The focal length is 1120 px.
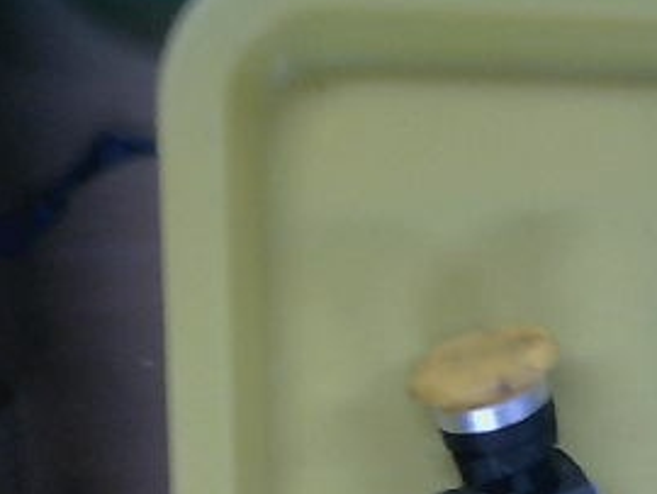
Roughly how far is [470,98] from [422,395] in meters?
0.08

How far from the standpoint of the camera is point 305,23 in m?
0.26

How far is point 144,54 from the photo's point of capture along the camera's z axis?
0.28 m

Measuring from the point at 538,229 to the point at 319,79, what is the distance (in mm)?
68

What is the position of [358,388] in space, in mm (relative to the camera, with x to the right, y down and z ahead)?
(8, 37, 291)

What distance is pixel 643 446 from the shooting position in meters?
0.30

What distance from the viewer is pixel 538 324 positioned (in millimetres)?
293

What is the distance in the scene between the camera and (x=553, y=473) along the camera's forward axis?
0.27 metres

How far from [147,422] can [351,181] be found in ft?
0.26

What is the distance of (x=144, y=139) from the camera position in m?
0.28

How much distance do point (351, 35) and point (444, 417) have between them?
0.304 ft

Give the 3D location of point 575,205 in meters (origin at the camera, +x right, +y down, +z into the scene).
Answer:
(0.064, -0.011, 0.290)

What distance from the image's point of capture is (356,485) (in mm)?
295

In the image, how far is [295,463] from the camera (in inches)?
11.53

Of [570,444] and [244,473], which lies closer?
[244,473]

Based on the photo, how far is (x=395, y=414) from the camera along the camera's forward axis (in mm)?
293

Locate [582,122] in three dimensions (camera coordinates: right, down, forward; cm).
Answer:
(6.6, -3.2, 28.7)

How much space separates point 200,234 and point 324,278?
42 mm

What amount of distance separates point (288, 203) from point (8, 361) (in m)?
0.08
